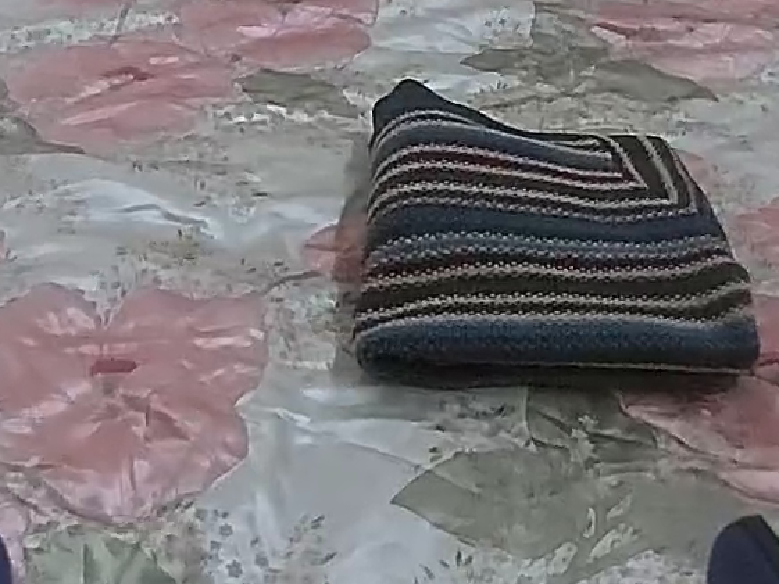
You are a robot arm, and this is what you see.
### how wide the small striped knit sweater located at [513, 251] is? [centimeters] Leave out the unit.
24.8

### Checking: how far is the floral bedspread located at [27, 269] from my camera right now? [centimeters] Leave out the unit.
57.3

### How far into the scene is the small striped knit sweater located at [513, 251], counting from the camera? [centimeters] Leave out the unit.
54.0

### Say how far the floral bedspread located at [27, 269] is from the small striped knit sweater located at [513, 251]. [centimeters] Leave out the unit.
33.9

